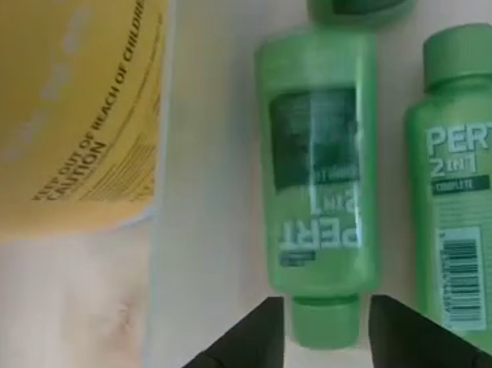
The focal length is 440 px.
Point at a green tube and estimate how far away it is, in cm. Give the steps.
Location: (313, 63)
Edges: (313, 30), (327, 348)
Apparent size = sqrt((327 - 313)**2 + (348 - 30)**2) = 318 px
Physical size ~ 8.9 cm
Depth = focal length * physical size / apparent size = 440 * 8.9 / 318 = 12.3 cm
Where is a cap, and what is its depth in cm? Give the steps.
Location: (460, 50)
Edges: (456, 27), (463, 75)
Apparent size = sqrt((463 - 456)**2 + (75 - 27)**2) = 49 px
Physical size ~ 1.4 cm
Depth = focal length * physical size / apparent size = 440 * 1.4 / 49 = 12.6 cm
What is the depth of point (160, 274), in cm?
16.8
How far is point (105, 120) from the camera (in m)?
0.086
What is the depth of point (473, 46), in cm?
12.1
